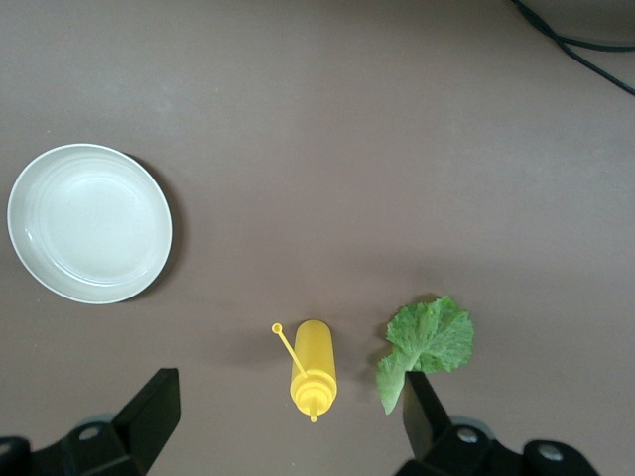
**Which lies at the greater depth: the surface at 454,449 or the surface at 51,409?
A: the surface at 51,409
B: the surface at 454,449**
A

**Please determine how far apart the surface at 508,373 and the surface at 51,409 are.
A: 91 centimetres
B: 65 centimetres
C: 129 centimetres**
B

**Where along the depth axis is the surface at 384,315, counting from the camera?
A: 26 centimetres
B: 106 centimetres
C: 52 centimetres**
C

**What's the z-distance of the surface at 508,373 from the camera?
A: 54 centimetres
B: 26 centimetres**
A

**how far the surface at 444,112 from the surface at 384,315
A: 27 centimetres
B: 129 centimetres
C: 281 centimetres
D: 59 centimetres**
A

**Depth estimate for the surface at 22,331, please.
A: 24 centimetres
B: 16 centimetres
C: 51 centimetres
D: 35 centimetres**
C

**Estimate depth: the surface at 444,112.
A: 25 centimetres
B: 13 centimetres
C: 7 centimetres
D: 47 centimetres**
D

